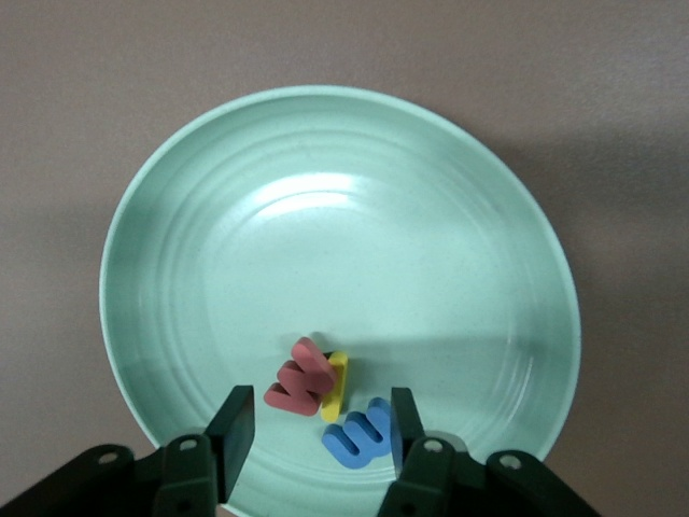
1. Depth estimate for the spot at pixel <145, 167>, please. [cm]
It's 16.5 centimeters away.
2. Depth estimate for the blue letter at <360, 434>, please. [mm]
195 millimeters.
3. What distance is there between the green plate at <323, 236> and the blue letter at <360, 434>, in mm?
They're about 94 millimeters apart.
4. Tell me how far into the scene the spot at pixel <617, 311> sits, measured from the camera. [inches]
I'd say 6.7 inches.
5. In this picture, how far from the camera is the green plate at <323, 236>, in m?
About 0.183 meters.
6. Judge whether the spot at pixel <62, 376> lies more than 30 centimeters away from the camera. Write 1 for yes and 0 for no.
0
